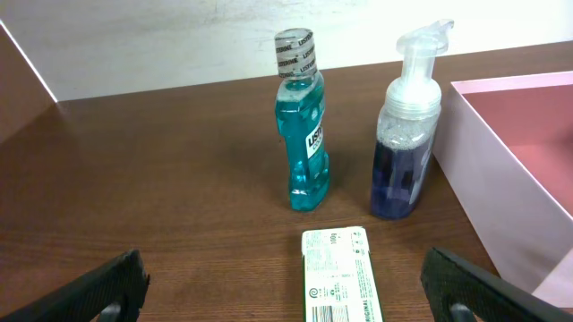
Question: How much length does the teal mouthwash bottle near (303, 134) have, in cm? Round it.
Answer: 18 cm

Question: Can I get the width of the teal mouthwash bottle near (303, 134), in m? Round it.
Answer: 0.04 m

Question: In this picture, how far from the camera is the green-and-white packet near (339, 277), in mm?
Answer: 231 mm

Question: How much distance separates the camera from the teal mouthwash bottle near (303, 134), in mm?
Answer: 253 mm

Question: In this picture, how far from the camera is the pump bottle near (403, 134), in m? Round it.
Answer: 0.23 m

